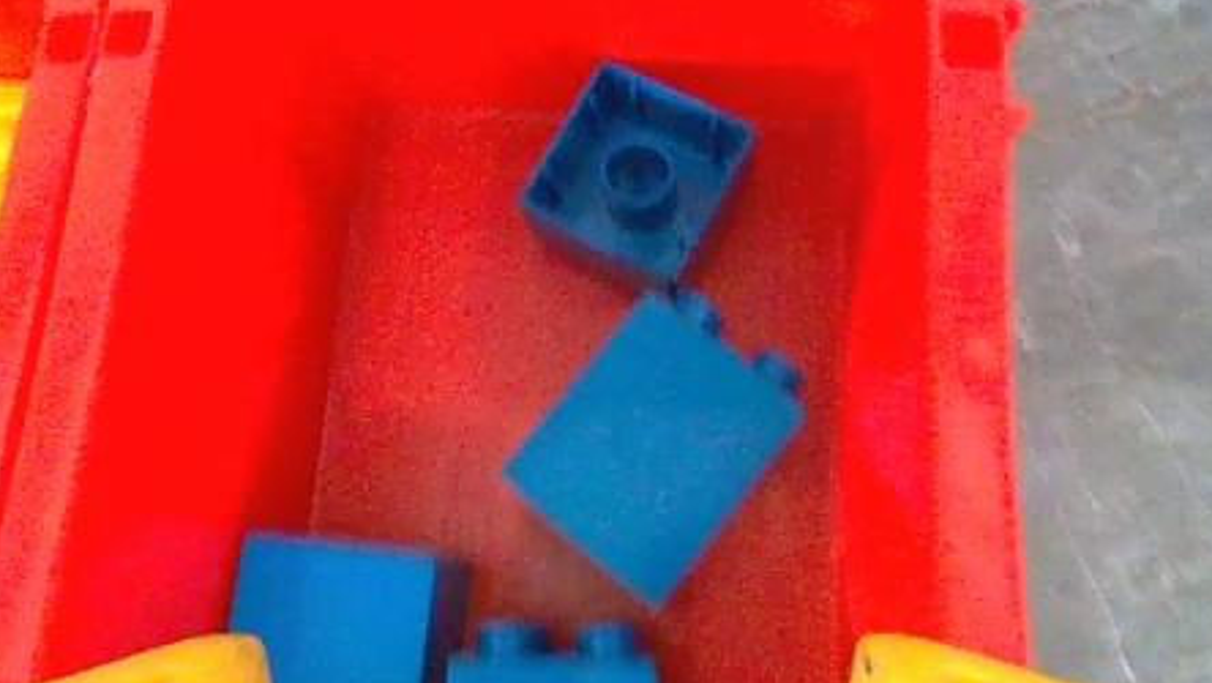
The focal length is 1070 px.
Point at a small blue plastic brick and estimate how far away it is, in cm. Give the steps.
Pixel: (640, 170)
Opposite edges: (592, 261), (676, 93)
Size in pixels = √((676 - 592)² + (261 - 93)²) = 188 px
Physical size ≈ 3.3 cm
Depth = focal length · physical size / size in pixels = 1070 · 3.3 / 188 = 18.8 cm
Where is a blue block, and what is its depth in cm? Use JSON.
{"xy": [356, 624], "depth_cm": 16.3}
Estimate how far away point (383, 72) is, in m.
0.21
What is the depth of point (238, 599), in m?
0.17
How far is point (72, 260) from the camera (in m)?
0.14
